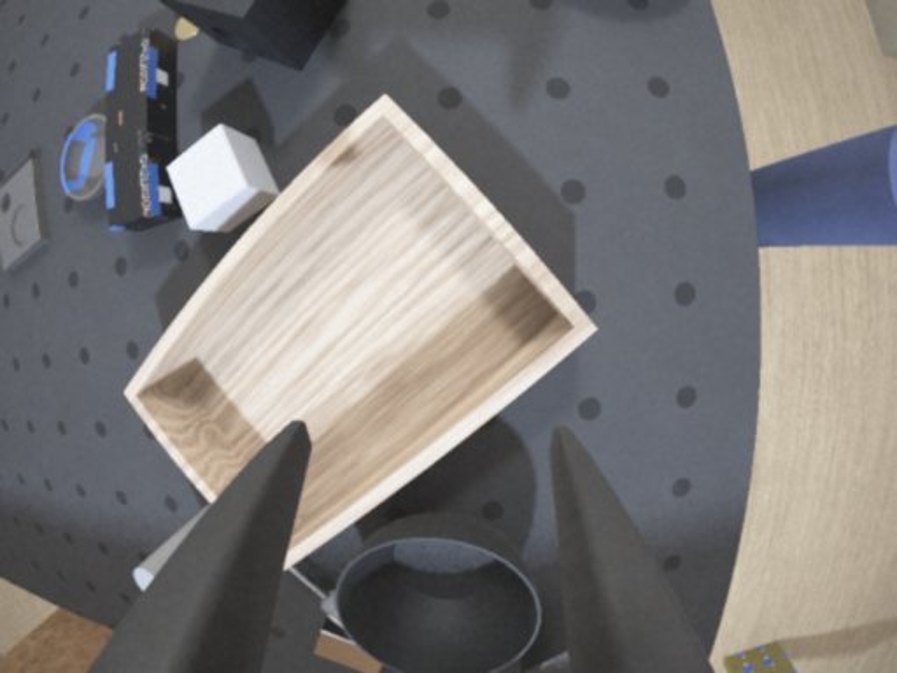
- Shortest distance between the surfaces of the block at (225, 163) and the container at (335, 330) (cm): 2.3 cm
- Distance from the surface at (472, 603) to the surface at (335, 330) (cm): 19.7 cm
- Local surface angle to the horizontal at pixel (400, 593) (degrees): 48°
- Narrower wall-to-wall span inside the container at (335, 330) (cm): 12.4 cm
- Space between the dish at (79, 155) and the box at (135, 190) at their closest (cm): 0.6 cm
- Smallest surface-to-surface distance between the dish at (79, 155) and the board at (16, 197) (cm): 5.0 cm
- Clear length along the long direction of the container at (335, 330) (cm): 20.1 cm
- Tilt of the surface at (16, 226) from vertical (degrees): 84°
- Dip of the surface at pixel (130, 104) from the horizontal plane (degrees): 0°
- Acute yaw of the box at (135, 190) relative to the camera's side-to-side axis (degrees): 82°
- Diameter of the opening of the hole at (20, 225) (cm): 3.5 cm
